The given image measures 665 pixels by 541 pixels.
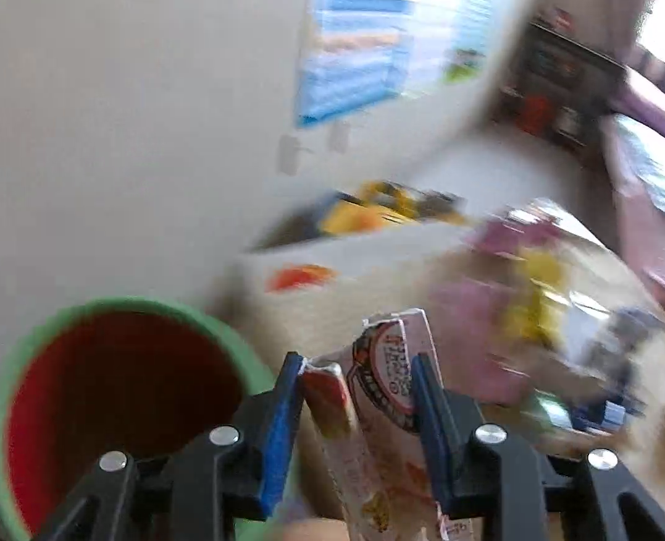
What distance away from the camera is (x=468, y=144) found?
1.799 metres

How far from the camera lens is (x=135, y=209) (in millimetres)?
500

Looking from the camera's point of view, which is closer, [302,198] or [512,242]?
[512,242]

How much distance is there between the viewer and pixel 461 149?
1.735 metres

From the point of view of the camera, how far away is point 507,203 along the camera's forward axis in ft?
4.775

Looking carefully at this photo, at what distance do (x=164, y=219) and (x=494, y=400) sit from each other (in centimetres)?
52.5

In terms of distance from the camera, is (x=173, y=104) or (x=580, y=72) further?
(x=580, y=72)

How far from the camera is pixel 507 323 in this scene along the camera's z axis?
30.4 cm

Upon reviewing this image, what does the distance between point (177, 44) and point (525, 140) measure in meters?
2.238

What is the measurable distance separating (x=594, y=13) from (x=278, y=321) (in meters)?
2.831

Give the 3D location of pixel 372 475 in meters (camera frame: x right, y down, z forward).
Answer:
(0.010, 0.059, 0.097)

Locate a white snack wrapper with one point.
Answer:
[393,437]

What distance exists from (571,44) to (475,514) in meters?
2.681

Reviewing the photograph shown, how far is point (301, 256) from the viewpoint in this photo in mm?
393

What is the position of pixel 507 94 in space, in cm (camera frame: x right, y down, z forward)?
(110.3, -113.1, 205.1)

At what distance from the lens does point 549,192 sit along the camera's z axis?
1615mm

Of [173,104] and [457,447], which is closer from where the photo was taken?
[457,447]

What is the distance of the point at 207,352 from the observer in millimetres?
295

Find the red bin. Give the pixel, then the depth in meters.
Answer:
(115,406), 0.332 meters
